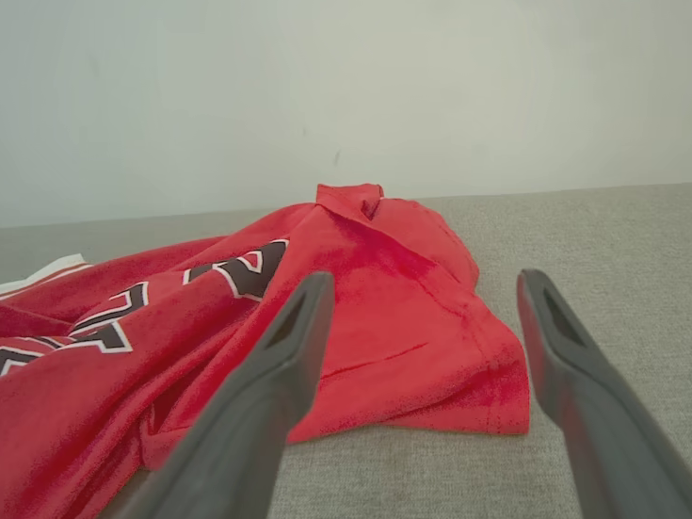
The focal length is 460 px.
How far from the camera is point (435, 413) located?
0.650 feet

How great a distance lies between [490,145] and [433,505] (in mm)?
465

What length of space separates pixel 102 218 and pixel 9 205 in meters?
0.134

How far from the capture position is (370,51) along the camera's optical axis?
0.528 m

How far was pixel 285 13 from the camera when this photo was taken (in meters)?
0.530

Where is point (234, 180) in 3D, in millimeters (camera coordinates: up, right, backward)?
(103, -139, -637)

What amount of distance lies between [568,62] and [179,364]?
1.626ft

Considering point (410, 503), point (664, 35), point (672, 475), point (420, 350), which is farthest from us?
point (664, 35)

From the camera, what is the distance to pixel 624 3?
1.452 feet

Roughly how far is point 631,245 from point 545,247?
6.1 cm

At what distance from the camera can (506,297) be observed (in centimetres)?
26.5

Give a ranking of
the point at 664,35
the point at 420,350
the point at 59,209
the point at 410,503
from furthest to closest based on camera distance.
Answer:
1. the point at 59,209
2. the point at 664,35
3. the point at 420,350
4. the point at 410,503

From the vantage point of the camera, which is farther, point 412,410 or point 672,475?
point 412,410

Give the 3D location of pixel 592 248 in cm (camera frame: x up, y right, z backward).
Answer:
(0.9, 17.4, -29.7)

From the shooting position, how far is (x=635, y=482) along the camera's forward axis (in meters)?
0.055

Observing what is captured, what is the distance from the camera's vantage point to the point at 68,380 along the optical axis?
0.698 ft

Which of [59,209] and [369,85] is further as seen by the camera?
[59,209]

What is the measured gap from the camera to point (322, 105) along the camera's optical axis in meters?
0.568

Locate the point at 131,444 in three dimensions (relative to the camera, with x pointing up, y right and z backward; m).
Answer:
(-0.078, -0.088, -0.208)

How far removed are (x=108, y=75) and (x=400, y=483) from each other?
0.604 m

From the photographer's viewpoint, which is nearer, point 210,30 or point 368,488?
point 368,488

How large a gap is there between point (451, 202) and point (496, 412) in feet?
0.842

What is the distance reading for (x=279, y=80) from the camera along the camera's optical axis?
22.27 inches
